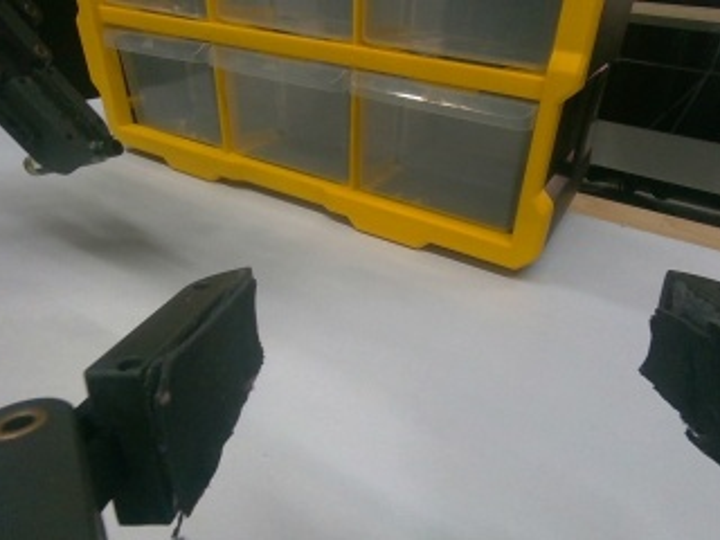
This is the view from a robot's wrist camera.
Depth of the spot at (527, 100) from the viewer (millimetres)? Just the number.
252
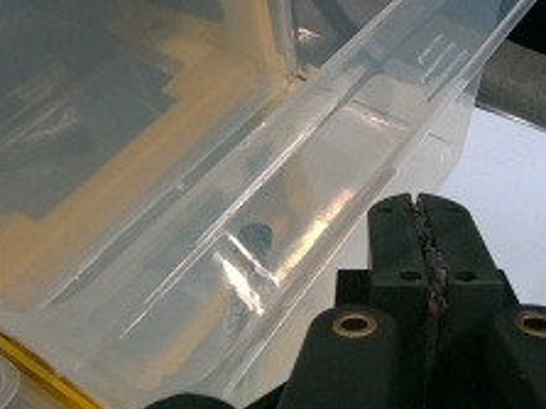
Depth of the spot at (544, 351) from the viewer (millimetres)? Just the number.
63
